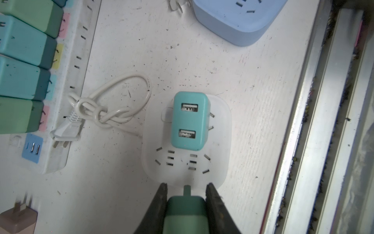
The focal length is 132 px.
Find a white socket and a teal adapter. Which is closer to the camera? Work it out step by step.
White socket: at (182, 174), depth: about 14.0 cm
Teal adapter: at (190, 121), depth: about 9.5 cm
Compare the depths: 9.5 < 14.0
Answer: teal adapter
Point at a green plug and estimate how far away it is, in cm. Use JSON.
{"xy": [186, 210], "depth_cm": 7.6}
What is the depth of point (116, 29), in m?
0.20
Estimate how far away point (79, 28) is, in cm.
18.7
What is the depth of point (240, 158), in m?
0.16
